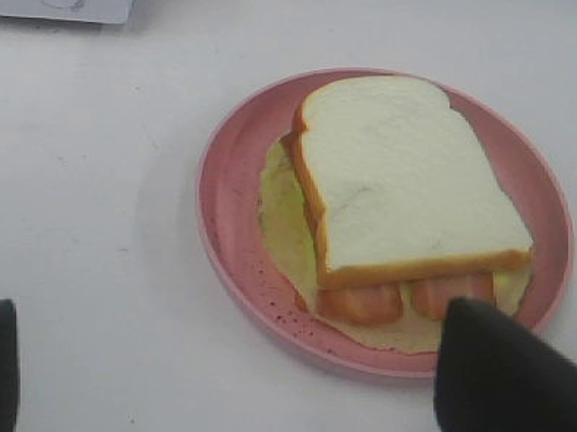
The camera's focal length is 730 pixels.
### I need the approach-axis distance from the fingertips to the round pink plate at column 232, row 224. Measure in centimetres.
around 28.0 cm

